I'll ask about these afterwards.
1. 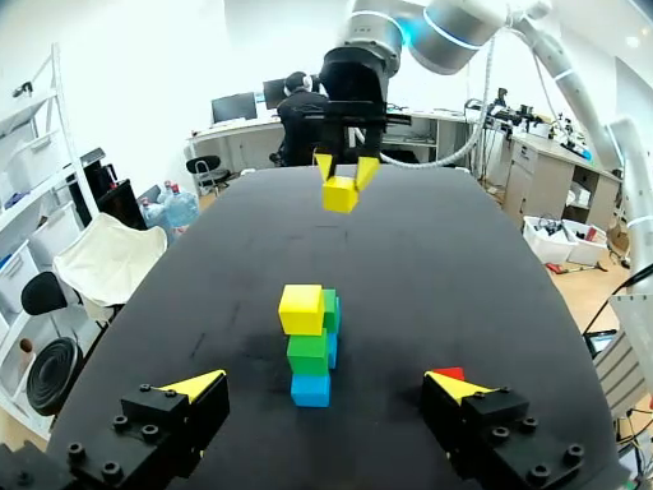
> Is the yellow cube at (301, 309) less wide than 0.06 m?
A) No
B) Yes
B)
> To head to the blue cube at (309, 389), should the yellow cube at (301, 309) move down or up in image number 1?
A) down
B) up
A)
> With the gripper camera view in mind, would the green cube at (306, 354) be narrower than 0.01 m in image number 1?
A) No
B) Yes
A)
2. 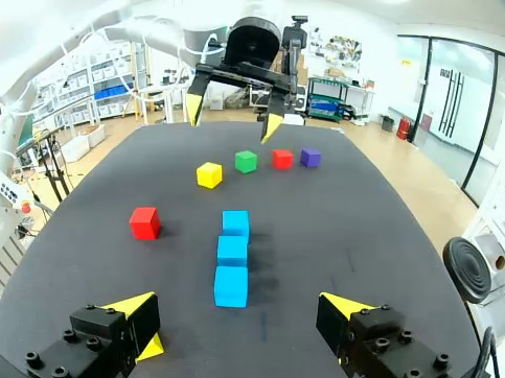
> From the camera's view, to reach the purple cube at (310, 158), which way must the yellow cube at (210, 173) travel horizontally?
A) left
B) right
B)
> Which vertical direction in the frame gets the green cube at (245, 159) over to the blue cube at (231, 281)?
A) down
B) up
A)
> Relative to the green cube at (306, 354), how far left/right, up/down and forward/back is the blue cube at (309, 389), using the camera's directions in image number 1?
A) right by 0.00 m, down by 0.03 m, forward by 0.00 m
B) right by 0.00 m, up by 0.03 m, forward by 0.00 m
A)
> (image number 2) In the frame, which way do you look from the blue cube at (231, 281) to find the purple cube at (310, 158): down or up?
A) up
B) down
A)
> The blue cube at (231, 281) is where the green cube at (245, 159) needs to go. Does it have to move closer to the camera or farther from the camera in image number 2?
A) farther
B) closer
B)
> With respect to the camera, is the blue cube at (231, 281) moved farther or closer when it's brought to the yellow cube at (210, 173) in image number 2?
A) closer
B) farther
B)
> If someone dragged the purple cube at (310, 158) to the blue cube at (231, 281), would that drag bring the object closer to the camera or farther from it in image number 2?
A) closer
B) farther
A)
